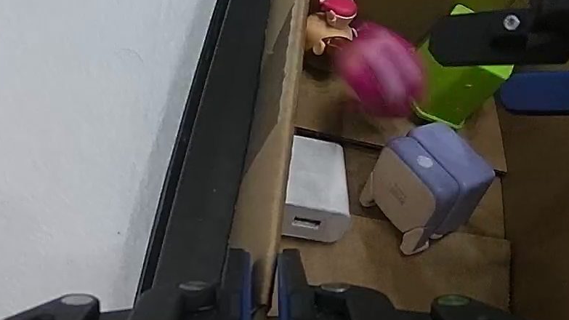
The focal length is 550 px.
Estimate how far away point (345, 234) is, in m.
0.259
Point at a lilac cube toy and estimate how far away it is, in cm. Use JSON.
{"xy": [430, 180], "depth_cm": 23.5}
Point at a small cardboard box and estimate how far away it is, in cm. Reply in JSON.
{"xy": [543, 249], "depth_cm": 24.4}
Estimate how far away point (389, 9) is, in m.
0.296
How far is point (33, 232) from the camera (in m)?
0.245
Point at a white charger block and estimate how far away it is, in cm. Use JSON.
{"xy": [317, 213], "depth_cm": 23.6}
